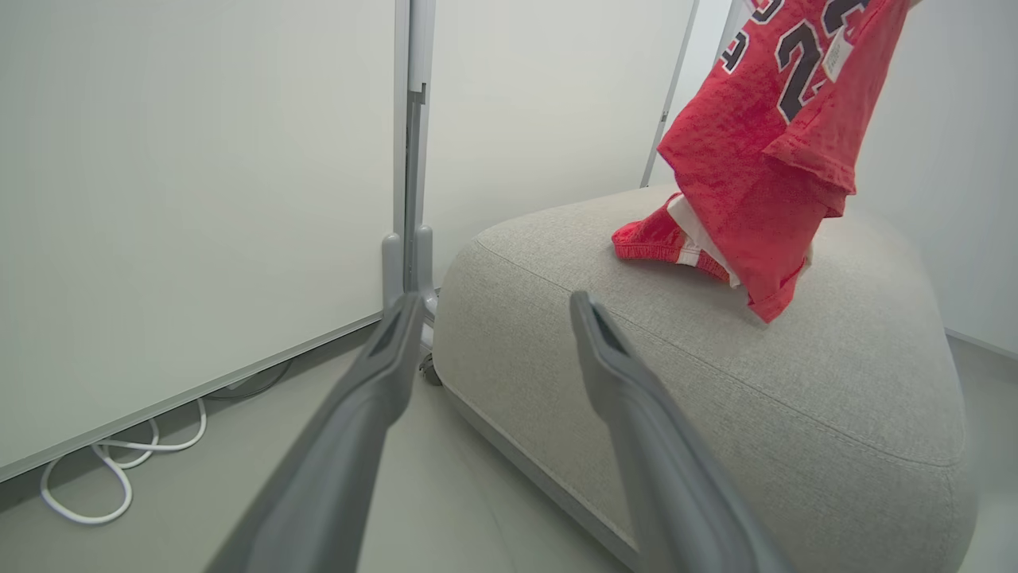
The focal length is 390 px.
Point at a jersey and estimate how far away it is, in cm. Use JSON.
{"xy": [771, 120], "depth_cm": 29.9}
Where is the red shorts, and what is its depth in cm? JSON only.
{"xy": [660, 239], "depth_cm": 41.8}
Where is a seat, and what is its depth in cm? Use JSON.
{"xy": [716, 399], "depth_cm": 32.1}
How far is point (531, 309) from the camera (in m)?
0.436
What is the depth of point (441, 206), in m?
0.811
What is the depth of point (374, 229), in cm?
70.0
